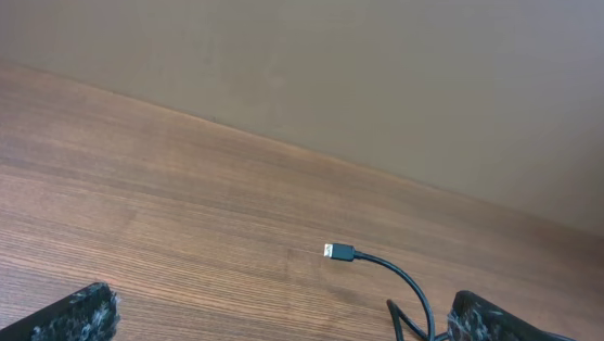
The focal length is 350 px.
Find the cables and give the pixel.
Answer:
(343, 251)

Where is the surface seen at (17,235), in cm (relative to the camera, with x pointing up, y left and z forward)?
(-5.3, 23.5, 27.7)

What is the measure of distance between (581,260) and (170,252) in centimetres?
71.1

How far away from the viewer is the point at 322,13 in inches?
21.30

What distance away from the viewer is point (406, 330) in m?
0.34

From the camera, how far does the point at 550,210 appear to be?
2.489ft

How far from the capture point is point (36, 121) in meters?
0.42

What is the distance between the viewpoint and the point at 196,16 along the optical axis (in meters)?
0.53

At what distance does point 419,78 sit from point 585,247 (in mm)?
488

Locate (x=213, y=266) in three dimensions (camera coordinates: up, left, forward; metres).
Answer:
(-0.090, 0.084, 0.325)

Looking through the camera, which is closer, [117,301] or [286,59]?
[117,301]

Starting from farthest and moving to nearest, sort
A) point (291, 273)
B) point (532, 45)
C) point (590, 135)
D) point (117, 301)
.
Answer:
point (590, 135) > point (532, 45) > point (291, 273) > point (117, 301)

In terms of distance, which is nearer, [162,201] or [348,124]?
[162,201]

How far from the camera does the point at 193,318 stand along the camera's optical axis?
272 millimetres

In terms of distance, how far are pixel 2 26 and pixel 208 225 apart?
466mm

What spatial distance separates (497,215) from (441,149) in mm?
170

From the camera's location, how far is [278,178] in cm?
51.0

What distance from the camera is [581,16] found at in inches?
22.42
